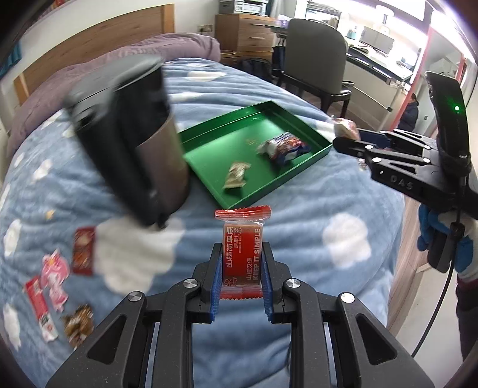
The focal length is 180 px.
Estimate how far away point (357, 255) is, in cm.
26.8
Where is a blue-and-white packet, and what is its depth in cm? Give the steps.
Location: (282, 146)
Endpoints: (277, 136), (289, 161)
Span in pixels = sqrt((289 - 277)^2 + (161 - 136)^2) = 28 px
Real span: about 5.6 cm
Distance from the camera = focal length * real span / span in pixels = 180 * 5.6 / 28 = 36.0 cm
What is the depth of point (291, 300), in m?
0.068
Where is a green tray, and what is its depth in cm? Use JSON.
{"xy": [214, 149], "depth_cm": 38.0}
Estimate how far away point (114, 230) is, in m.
0.254
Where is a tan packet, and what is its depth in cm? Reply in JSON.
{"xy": [235, 176], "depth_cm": 31.5}
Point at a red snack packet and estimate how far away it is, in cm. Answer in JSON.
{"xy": [242, 239], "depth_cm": 10.6}
